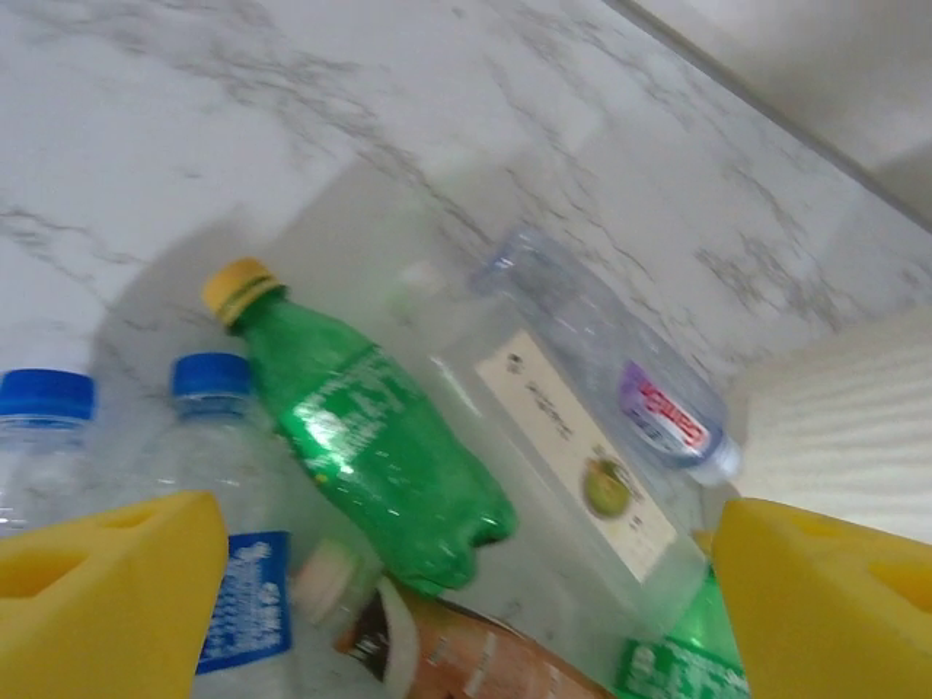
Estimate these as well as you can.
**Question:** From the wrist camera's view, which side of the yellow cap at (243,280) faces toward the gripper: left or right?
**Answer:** Right.

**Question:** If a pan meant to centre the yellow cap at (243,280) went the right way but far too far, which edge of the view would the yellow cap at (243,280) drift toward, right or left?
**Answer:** Right.

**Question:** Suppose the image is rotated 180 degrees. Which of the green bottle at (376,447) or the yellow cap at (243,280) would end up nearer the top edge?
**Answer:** The green bottle.

